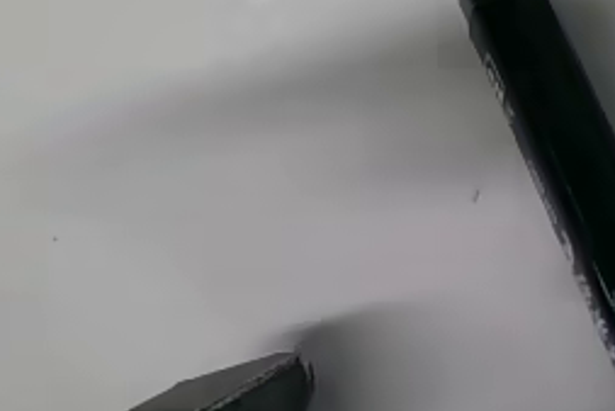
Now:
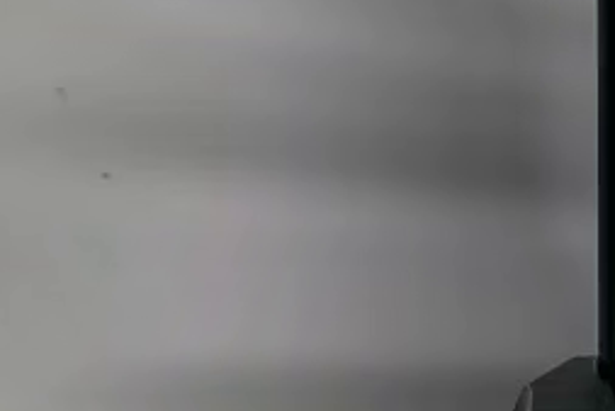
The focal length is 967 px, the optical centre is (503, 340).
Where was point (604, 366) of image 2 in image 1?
on the gripper
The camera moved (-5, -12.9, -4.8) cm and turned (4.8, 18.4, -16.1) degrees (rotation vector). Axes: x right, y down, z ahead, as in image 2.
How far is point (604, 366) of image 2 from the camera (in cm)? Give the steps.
Match in image 1: it moves with the camera, so can't triangulate
Depth ~ 9.8 cm
